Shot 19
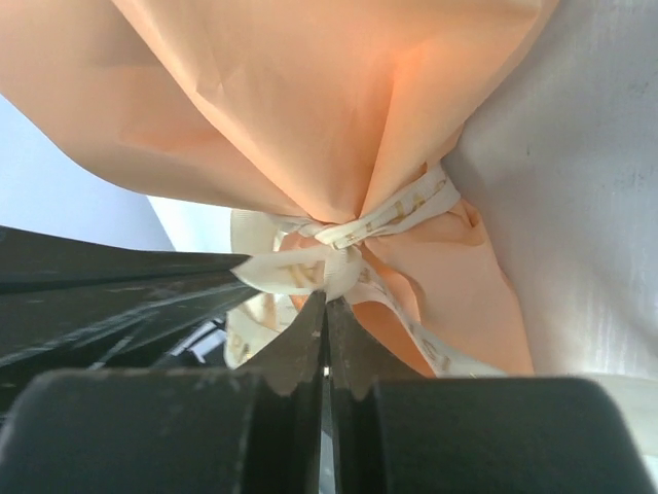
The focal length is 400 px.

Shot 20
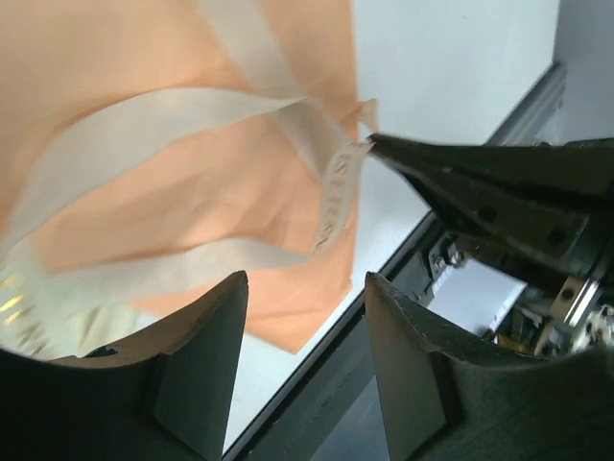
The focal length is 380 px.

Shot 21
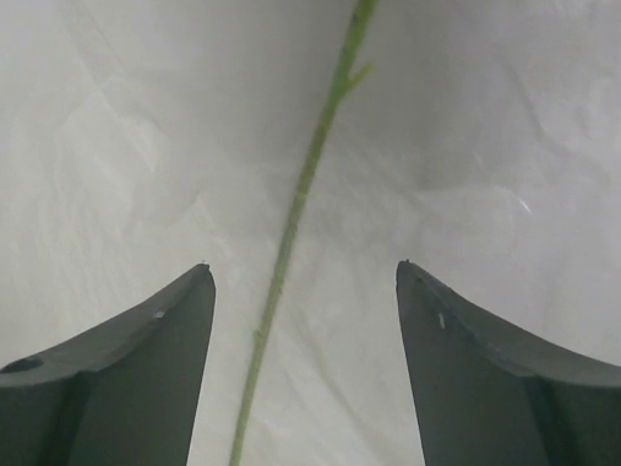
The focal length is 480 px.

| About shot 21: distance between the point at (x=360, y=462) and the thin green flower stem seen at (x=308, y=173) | 0.165 meters |
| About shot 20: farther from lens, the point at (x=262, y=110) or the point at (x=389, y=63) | the point at (x=389, y=63) |
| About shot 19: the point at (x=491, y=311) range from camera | 0.128 meters |
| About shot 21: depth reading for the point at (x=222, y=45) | 0.166 meters |
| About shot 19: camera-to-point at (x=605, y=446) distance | 0.030 meters |
